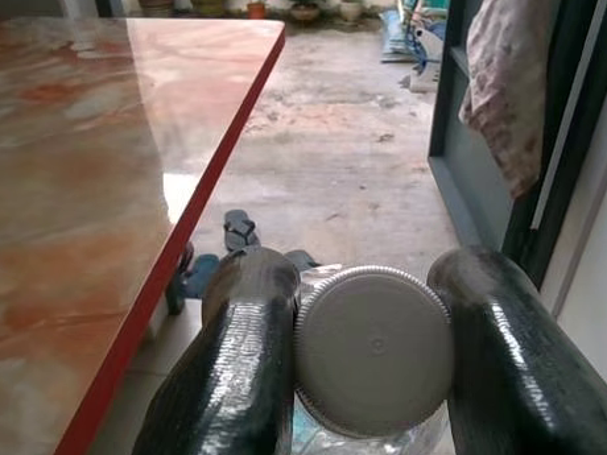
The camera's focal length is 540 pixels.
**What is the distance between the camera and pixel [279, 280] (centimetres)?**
8.9 centimetres

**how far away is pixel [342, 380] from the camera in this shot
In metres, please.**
0.083 metres

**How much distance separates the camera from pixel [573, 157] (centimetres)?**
95.0 centimetres

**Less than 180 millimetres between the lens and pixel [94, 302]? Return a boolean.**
false

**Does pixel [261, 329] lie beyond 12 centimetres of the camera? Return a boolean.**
false

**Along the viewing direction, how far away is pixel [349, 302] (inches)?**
3.4 inches

